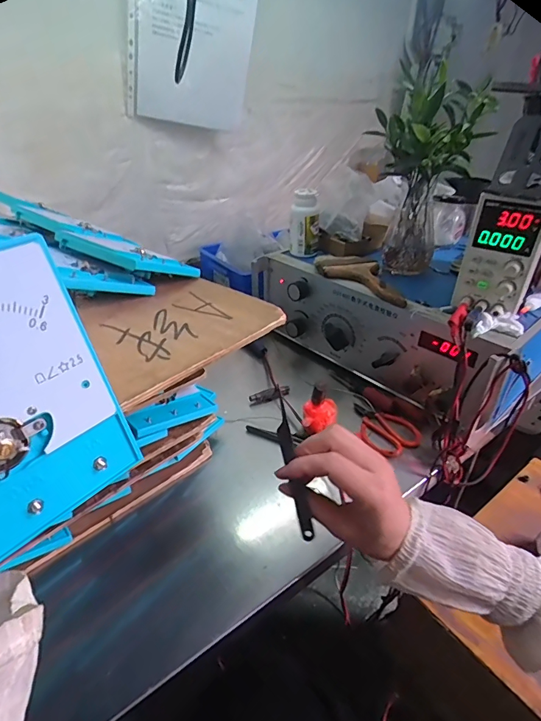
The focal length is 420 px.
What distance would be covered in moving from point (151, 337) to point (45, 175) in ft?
1.909

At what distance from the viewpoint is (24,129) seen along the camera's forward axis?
69.3 centimetres

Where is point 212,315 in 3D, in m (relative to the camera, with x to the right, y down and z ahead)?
(-0.053, -0.041, 0.386)

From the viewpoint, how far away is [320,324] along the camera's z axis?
0.711 meters

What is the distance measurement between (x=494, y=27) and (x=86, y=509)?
3.750 feet

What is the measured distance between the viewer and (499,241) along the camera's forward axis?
49.9 centimetres

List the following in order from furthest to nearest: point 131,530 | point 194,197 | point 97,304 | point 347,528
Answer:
point 194,197 → point 131,530 → point 97,304 → point 347,528

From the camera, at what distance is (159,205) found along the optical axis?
2.875 feet

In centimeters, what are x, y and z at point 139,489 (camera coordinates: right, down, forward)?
(-15.3, 15.2, 49.0)

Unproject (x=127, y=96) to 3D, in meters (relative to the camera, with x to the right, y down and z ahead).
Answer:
(-0.257, -0.474, 0.749)

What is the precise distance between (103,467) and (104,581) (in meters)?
0.353

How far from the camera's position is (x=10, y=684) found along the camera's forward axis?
0.157 m

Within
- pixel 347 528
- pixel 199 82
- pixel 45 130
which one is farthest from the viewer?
pixel 199 82

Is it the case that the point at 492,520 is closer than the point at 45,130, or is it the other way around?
the point at 492,520

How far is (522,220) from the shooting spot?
1.563 ft

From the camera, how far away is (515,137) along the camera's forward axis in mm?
453

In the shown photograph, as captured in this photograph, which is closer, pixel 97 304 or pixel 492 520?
pixel 97 304

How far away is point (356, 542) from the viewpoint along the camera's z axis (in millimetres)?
333

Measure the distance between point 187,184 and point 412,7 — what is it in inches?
27.28

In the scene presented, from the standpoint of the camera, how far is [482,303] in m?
0.541

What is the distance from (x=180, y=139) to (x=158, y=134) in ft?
0.153

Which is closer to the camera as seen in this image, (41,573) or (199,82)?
(41,573)

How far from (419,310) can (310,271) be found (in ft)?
0.619
